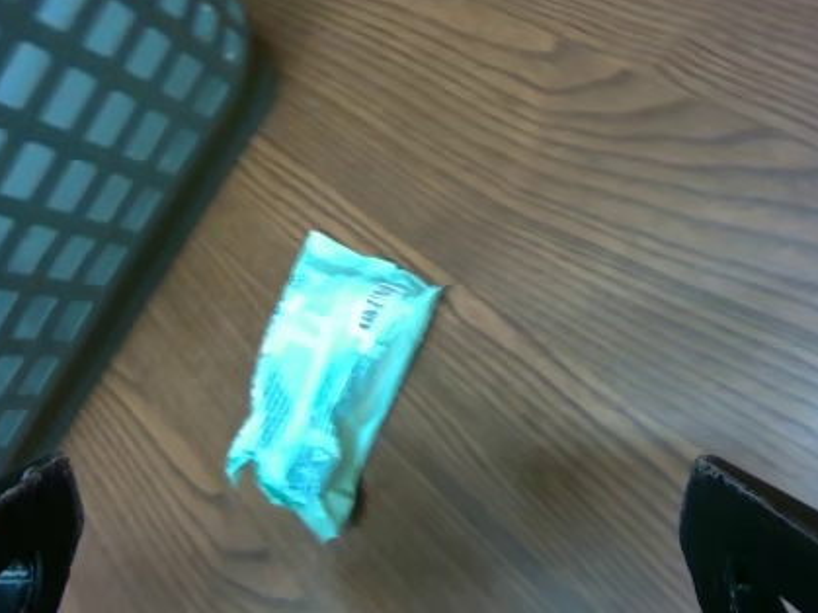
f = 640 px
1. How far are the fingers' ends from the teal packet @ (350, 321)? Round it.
19 cm
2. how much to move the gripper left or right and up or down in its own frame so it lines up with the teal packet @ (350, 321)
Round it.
1 cm left; 7 cm down
